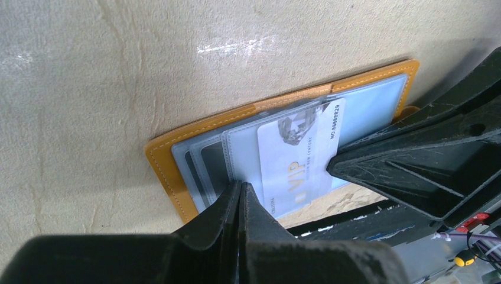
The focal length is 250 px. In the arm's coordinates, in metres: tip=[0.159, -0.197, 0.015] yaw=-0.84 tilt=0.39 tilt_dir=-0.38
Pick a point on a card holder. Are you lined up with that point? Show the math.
Card holder: pixel (157, 149)
Spot straight below the gripper: (234, 172)
Offset right in the picture ~ -0.039 m
Offset up in the picture ~ 0.033 m
Picture right, in the arm's axes = (cos(yaw), sin(yaw)) = (cos(-0.84), sin(-0.84)) = (0.667, -0.745)
Picture up, in the arm's axes = (-sin(yaw), cos(yaw)) = (0.745, 0.667)
Move = offset right * picture right + offset up * picture up = -0.039 * (0.667, -0.745) + 0.033 * (0.745, 0.667) = (-0.001, 0.051) m
Goal = tip + move = (0.159, -0.197) + (-0.001, 0.051) = (0.158, -0.146) m
Distance to move = sqrt((-0.001)**2 + 0.051**2) = 0.051 m
Lined up (within 0.02 m)? 0.051 >= 0.02, so no
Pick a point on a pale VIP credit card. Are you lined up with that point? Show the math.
Pale VIP credit card: pixel (298, 139)
Spot straight below the gripper: (234, 172)
Offset right in the picture ~ 0.037 m
Offset up in the picture ~ 0.022 m
Picture right, in the arm's axes = (cos(yaw), sin(yaw)) = (cos(-0.84), sin(-0.84)) = (0.667, -0.745)
Picture up, in the arm's axes = (-sin(yaw), cos(yaw)) = (0.745, 0.667)
Move = offset right * picture right + offset up * picture up = 0.037 * (0.667, -0.745) + 0.022 * (0.745, 0.667) = (0.041, -0.013) m
Goal = tip + move = (0.159, -0.197) + (0.041, -0.013) = (0.200, -0.210) m
Distance to move = sqrt(0.041**2 + (-0.013)**2) = 0.043 m
Lined up (within 0.02 m)? 0.043 >= 0.02, so no
